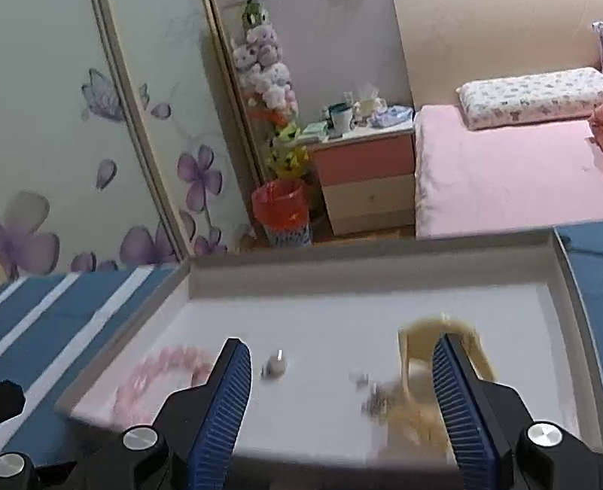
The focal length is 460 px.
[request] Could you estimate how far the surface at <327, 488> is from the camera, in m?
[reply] About 0.207 metres from the camera.
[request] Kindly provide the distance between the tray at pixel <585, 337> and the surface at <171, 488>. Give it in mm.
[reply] roughly 231 millimetres
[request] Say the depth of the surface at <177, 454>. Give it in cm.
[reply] The camera is 7.8 centimetres from the surface at <177, 454>.
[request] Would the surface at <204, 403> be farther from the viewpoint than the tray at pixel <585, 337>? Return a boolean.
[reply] false
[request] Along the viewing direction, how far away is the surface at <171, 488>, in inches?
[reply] Roughly 2.8 inches from the viewpoint.
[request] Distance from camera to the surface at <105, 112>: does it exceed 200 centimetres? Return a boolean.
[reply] false
